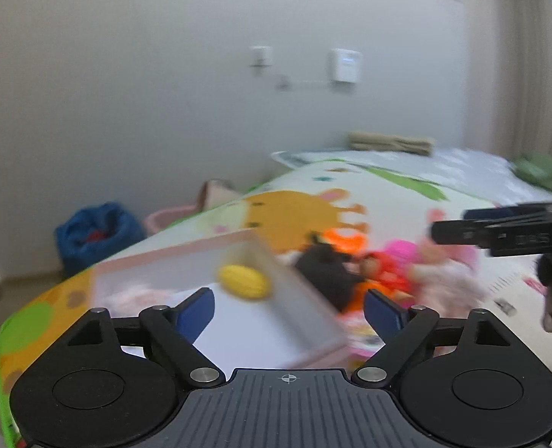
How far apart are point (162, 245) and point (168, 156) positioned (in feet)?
2.58

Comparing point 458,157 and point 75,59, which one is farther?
point 458,157

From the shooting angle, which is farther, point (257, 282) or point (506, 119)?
point (506, 119)

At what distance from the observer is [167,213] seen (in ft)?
3.30

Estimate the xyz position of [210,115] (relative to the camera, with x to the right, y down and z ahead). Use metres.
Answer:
(-0.267, -0.442, 1.077)

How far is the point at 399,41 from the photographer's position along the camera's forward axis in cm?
115.0

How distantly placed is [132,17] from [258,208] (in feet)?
3.27

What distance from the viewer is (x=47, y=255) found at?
1050 millimetres

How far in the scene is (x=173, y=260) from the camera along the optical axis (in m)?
0.31

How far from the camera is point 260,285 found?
0.31m

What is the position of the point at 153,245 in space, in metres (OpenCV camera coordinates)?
(-0.195, 0.033, 0.424)

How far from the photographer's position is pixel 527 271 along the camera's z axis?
32.3 centimetres

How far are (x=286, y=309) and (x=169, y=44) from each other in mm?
1092

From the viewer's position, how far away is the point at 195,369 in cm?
6.4

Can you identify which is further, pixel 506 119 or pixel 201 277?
pixel 506 119

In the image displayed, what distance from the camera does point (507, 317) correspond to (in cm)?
25.1

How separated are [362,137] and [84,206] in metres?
1.26

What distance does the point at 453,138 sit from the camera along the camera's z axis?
4.923 ft

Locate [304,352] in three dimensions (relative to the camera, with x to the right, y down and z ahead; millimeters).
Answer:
(26, 121, 248)

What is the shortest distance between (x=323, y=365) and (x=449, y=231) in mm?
139

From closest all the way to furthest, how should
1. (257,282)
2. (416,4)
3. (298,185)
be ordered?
(257,282)
(298,185)
(416,4)

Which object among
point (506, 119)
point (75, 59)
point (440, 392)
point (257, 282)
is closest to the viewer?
point (440, 392)

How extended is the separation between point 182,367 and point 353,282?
236 millimetres
